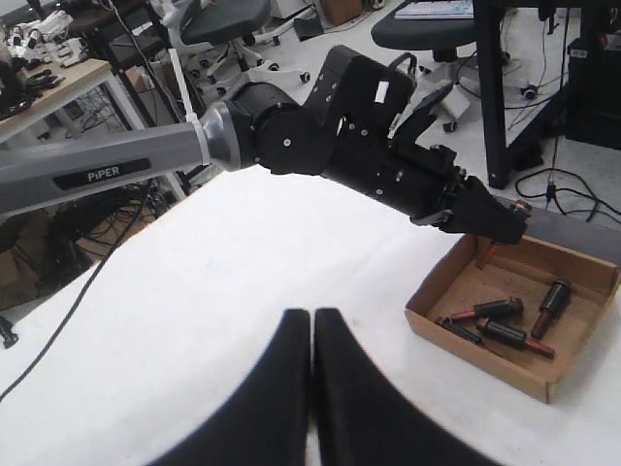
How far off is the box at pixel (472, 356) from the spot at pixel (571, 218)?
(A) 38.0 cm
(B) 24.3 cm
B
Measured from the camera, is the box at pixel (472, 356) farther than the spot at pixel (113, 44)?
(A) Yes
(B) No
B
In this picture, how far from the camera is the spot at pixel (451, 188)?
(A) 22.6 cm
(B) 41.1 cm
B
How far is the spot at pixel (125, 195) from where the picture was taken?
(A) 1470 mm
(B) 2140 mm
B
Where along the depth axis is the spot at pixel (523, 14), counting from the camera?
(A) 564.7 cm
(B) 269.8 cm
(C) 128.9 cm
B
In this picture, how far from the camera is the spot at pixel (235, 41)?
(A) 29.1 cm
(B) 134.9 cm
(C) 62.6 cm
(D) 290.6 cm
D
